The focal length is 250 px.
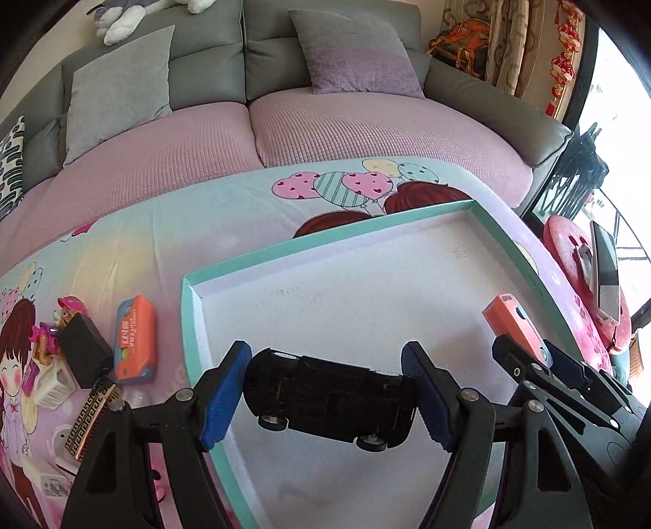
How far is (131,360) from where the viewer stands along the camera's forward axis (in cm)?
13.6

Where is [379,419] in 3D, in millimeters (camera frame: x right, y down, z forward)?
(21, 53, 83)

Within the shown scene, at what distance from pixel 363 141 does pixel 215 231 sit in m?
0.316

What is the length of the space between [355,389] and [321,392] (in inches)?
0.52

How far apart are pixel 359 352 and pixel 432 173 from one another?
28.5 cm

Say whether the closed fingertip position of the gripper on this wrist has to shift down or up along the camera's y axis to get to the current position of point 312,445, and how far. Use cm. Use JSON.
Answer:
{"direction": "down", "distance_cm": 6.9}

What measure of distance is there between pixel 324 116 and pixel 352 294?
42.1 cm

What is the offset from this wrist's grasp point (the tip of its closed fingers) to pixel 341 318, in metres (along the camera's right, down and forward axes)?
(0.013, -0.007, 0.052)

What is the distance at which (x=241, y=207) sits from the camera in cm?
25.3

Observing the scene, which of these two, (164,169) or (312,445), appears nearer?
(312,445)

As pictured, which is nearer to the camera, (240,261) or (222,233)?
(240,261)

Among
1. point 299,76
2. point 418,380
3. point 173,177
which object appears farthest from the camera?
point 299,76

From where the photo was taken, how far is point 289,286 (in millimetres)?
195

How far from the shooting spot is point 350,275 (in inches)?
8.01

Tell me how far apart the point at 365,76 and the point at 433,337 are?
2.528 feet

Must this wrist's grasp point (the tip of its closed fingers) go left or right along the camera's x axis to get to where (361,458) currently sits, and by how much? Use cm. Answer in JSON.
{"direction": "right", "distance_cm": 2.4}

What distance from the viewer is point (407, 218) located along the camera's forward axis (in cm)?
21.4

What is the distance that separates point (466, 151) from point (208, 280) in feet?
1.893

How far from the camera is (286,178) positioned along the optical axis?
0.288 meters

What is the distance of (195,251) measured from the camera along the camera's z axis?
21.5cm

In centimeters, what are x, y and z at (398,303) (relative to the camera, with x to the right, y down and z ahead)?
(5.9, 1.8, 19.1)

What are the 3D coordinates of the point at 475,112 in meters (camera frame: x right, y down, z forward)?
(0.538, -0.598, 0.616)

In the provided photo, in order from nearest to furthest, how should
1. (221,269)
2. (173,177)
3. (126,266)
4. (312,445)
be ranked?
(312,445), (221,269), (126,266), (173,177)

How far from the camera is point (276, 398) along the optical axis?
92 millimetres

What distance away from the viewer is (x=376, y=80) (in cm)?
58.3

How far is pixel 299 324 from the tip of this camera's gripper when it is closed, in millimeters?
51
